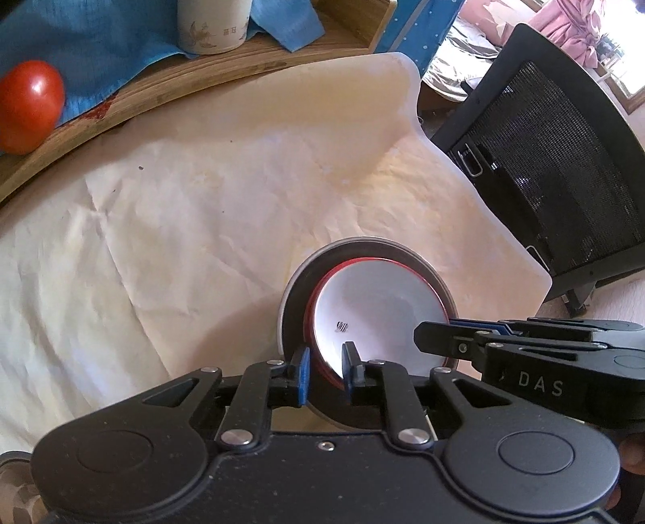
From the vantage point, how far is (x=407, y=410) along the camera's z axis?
0.225 ft

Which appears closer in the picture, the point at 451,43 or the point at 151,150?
the point at 151,150

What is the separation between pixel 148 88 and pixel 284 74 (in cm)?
12.7

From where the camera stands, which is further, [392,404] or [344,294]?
[344,294]

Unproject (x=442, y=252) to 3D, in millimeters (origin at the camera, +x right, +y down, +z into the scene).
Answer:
(110, -23, 281)

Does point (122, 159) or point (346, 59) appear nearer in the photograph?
point (122, 159)

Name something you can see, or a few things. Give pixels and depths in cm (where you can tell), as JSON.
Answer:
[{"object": "mesh chair", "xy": [544, 161]}, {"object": "dark grey plate", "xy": [294, 318], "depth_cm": 16.6}]

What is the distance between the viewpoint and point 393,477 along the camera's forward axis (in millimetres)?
47

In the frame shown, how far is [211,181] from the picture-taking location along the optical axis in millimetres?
237

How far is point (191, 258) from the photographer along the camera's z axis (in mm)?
211

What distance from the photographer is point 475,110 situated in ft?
1.63

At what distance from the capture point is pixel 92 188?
0.20 meters

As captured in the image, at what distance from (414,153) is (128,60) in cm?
31.6

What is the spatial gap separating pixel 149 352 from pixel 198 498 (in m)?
0.18

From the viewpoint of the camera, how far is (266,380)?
0.09m

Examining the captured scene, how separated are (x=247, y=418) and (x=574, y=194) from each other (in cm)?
59.8

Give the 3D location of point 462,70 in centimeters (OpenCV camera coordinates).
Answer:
(68.9, -107.1, 118.5)

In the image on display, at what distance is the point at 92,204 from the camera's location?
19.5cm
